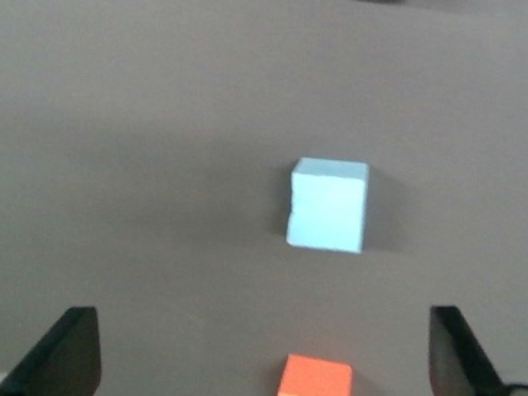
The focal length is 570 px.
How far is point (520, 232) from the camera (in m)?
0.49
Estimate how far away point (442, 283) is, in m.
0.51
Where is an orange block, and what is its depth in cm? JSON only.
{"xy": [313, 395], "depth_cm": 49.1}
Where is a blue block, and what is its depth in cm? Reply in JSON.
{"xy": [330, 189], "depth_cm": 45.2}
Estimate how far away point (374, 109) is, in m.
0.50
